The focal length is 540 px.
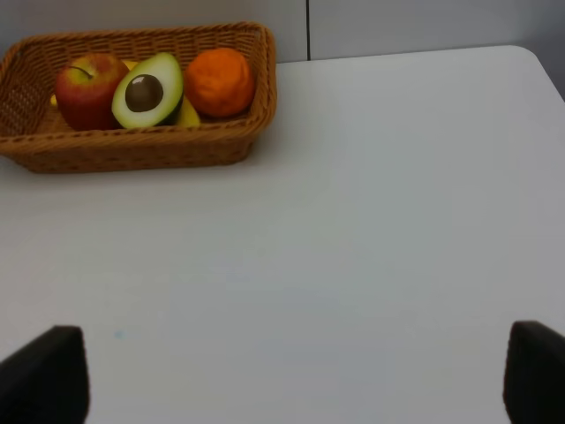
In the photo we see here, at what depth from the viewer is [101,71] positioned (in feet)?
1.77

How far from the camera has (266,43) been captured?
1.974 ft

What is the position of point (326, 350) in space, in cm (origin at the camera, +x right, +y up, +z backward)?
(3.2, -10.5, -41.5)

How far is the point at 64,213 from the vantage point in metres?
0.52

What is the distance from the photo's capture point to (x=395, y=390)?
0.39m

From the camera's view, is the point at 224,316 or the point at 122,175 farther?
the point at 122,175

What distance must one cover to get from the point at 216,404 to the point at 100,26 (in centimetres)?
47.1

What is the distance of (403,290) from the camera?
0.45m

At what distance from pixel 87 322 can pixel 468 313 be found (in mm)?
306

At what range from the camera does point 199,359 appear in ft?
1.36

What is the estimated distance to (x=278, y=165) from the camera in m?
0.56

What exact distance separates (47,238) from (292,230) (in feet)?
0.74

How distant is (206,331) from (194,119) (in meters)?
0.22

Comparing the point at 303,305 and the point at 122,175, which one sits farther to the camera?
the point at 122,175

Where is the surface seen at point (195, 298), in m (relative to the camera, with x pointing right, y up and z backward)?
(-0.075, -0.071, -0.451)

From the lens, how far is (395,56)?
0.68 m

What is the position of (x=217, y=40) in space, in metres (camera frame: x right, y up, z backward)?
(-0.080, 0.204, -0.636)

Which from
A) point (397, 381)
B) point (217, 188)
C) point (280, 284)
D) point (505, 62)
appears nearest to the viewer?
point (397, 381)

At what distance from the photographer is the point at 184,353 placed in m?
0.42

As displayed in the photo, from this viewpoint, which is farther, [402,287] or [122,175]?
[122,175]

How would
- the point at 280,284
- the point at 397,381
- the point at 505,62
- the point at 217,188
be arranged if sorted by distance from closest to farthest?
the point at 397,381, the point at 280,284, the point at 217,188, the point at 505,62

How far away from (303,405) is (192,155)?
267 mm

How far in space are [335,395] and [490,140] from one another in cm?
33.0
